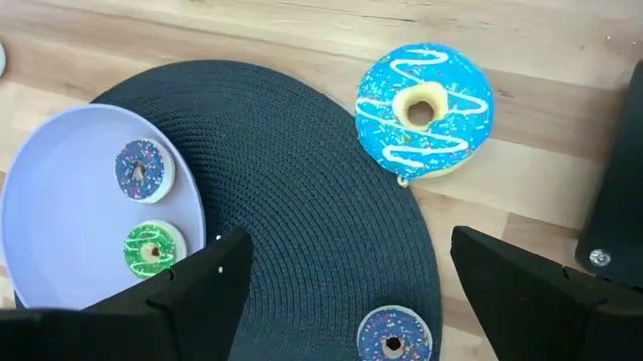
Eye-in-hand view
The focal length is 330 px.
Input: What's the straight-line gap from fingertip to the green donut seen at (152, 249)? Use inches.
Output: 7.8 in.
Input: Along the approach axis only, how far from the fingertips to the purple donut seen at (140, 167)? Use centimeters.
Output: Roughly 13.7 cm ahead of the tips.
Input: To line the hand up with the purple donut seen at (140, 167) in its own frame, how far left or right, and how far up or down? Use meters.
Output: Go 0.148 m left and 0.021 m down.
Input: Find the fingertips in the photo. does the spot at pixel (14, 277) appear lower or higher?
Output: The spot at pixel (14, 277) is lower in the photo.
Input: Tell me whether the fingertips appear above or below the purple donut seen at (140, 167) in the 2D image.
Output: In the 2D image, the fingertips are below the purple donut seen at (140, 167).
